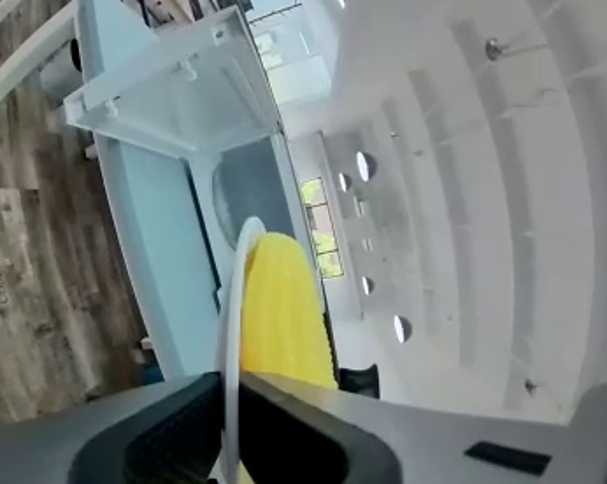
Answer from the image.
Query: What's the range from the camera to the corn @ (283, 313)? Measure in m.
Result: Roughly 0.121m.
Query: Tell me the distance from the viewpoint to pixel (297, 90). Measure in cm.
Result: 498.4cm, roughly.
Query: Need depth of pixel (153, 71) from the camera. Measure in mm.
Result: 221mm from the camera.
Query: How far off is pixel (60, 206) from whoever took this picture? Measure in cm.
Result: I'd say 82.4cm.
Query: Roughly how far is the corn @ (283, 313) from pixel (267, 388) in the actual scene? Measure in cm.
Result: Straight line: 4.0cm.
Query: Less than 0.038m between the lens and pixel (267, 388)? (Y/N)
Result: N
